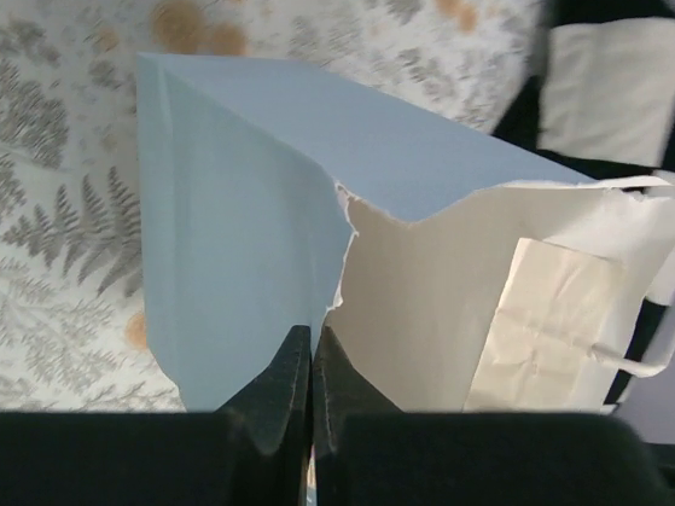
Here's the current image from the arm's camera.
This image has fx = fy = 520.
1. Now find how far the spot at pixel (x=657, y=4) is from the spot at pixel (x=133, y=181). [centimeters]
55.9
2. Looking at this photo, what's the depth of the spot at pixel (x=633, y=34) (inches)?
22.0
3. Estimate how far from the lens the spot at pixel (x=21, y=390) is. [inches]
15.0
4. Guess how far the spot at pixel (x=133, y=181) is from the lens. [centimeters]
38.4
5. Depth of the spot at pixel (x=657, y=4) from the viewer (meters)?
0.556
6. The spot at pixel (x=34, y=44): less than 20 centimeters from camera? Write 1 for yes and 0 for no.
0
